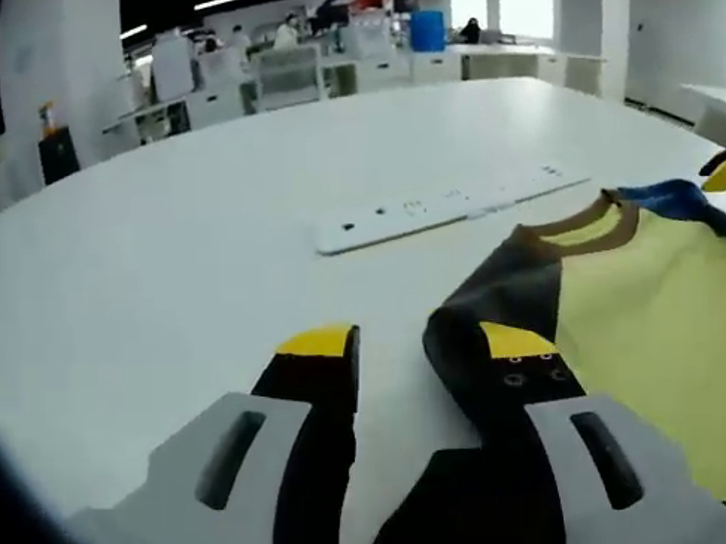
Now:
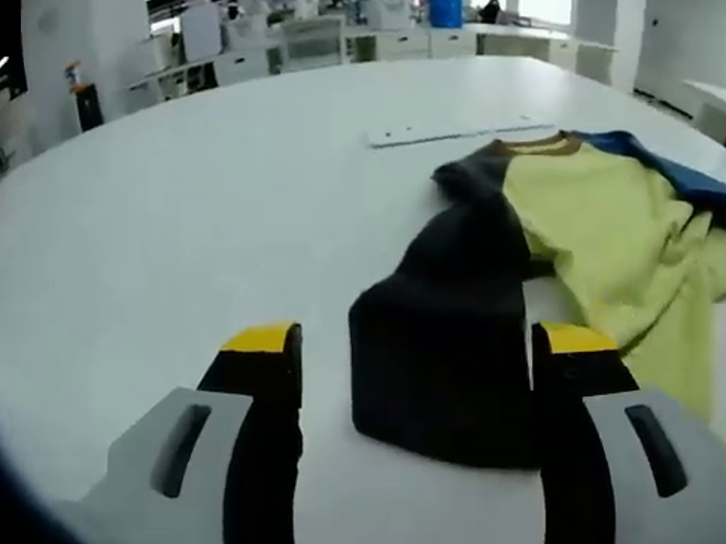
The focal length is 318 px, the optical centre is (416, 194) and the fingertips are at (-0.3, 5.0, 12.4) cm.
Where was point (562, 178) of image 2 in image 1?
[633, 292]
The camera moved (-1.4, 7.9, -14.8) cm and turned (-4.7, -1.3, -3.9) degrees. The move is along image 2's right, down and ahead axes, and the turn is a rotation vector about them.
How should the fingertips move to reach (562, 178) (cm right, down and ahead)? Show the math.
Match in image 1: (633, 292)
Lens distortion: too large to triangulate
Depth by eye ≈ 31.9 cm
Right of the camera ≈ 15.9 cm
Down from the camera ≈ -1.8 cm
From the fingertips = (right, down, depth) - fingertips = (15.9, -1.8, 31.9) - (-0.3, 5.0, 12.4) = (16.2, -6.8, 19.5) cm
Between the fingers? no
